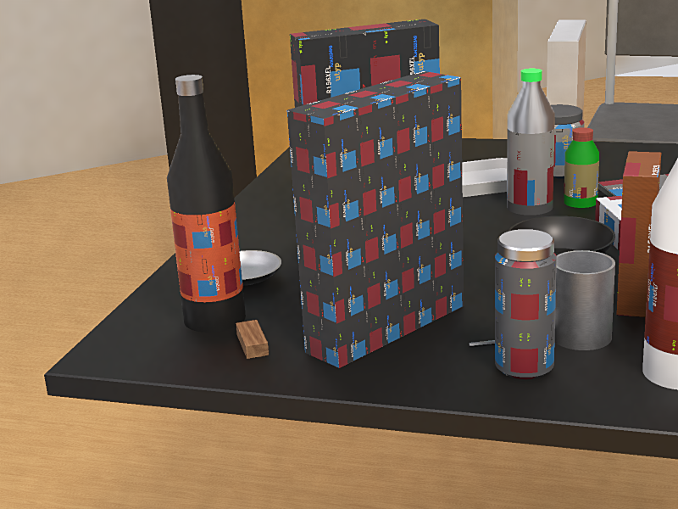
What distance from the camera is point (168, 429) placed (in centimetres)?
263.2

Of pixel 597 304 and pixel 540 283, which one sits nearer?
pixel 540 283

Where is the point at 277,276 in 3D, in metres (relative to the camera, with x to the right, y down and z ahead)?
(-0.082, 0.029, 1.449)

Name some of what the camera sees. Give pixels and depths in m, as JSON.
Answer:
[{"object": "jar", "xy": [525, 304], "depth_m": 1.114}, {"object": "box", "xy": [378, 213], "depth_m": 1.181}]

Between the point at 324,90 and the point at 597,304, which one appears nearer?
the point at 597,304

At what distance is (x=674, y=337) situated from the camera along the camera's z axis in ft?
3.599

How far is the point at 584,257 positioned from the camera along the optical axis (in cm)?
123.4

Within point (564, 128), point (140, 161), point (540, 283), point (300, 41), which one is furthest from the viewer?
point (140, 161)

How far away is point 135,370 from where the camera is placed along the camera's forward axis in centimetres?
122.2

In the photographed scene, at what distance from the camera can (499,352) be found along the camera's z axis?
45.48 inches

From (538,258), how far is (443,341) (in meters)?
0.194

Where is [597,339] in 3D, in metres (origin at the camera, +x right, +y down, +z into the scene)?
(0.288, 0.095, 1.204)

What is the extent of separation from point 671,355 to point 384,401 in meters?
0.297

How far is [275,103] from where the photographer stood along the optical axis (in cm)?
282.4

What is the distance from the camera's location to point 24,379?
291.3 cm

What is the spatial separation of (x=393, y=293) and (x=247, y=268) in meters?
0.303

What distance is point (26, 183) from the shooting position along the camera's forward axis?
4523mm

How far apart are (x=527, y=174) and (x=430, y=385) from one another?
534 millimetres
